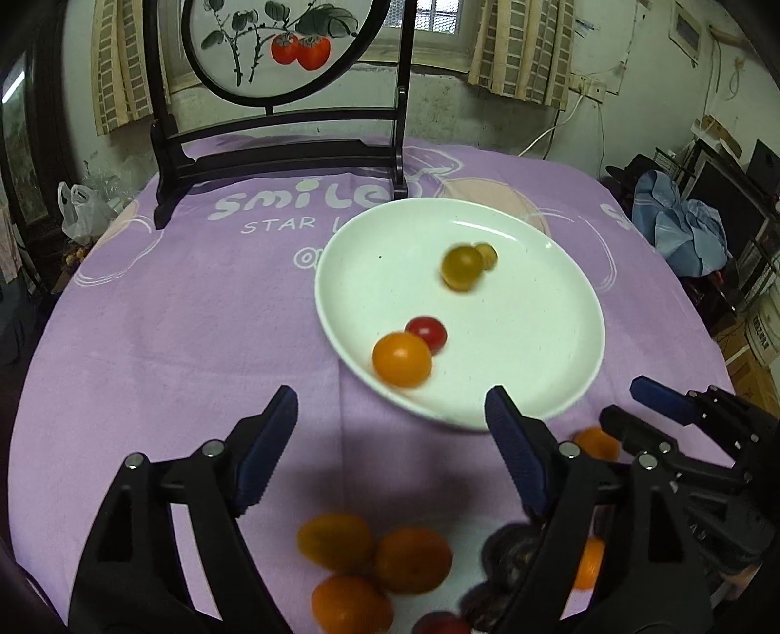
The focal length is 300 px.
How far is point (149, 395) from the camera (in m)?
0.176
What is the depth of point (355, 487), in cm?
16.3
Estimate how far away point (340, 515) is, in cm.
13.4
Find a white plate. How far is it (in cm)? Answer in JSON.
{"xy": [526, 331], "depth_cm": 24.5}
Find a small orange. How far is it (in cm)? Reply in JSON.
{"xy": [334, 540], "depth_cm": 11.8}
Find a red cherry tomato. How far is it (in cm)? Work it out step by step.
Position in the image: (429, 328)
Endpoints: (414, 318), (444, 344)
Span in the image = √((444 - 414)² + (344 - 318)²) = 40 px
Physical span ≈ 2.8 cm
Distance from the camera = focal length × physical span / span in the image = 300 × 2.8 / 40 = 21.0 cm
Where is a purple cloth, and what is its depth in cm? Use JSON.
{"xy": [177, 331], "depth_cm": 21.7}
